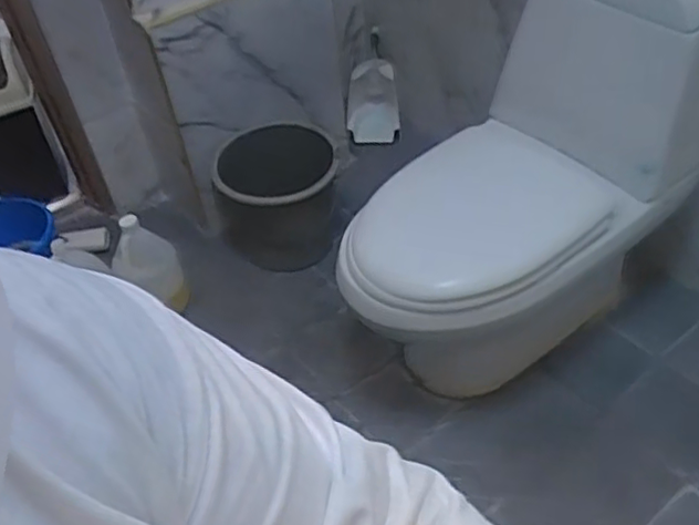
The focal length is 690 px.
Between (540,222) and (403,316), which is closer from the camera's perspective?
(403,316)

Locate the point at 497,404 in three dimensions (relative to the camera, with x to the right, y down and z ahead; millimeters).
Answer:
(331, 318, 1535)

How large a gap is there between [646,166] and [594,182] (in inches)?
3.88

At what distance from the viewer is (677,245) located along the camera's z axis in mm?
1648

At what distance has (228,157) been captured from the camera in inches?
67.52

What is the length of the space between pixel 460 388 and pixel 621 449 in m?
0.38

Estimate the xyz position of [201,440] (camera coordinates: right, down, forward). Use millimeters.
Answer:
(-48, 58, 225)

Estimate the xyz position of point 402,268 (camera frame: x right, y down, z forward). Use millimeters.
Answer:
(109, 12, 1424)

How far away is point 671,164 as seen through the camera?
4.256ft

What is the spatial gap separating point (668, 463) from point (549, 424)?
0.24m

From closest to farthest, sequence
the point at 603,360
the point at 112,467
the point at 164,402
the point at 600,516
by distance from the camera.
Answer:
the point at 112,467 < the point at 164,402 < the point at 600,516 < the point at 603,360

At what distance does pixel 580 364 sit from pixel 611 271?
0.21 metres

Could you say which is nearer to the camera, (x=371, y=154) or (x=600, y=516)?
(x=600, y=516)

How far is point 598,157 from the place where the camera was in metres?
1.36

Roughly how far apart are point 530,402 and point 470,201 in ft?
1.54

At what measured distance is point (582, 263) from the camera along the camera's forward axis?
1.26 m

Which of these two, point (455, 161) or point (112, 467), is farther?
point (455, 161)

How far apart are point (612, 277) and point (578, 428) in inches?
13.49

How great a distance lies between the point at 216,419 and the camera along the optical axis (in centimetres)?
23.3

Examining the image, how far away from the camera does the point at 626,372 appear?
4.793 ft

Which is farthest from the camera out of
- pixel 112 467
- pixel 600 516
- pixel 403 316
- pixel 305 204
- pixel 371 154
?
pixel 371 154

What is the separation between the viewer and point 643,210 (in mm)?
1310

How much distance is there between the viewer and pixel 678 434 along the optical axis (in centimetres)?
137.9
